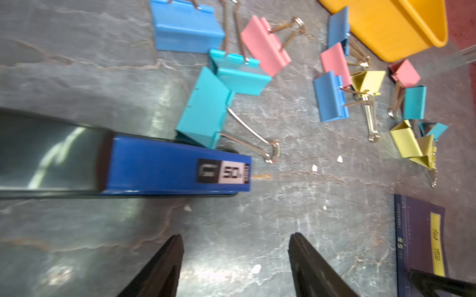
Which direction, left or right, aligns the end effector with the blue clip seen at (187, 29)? Left
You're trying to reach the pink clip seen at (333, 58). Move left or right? Right
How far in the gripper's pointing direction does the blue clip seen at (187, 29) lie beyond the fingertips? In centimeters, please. 8.7 cm
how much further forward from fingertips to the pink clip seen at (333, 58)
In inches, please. 6.9 in
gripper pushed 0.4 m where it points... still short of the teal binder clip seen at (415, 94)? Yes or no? No
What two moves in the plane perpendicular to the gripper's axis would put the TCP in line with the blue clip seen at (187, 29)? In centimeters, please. 3.7 cm left; 10.5 cm up
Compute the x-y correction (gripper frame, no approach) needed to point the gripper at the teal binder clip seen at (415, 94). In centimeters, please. 30.6 cm right; 3.5 cm up
